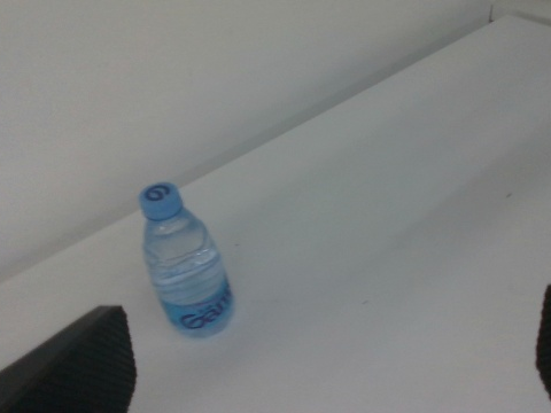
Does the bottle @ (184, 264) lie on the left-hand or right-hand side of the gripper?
left
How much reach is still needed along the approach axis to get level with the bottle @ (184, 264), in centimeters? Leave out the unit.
28.6
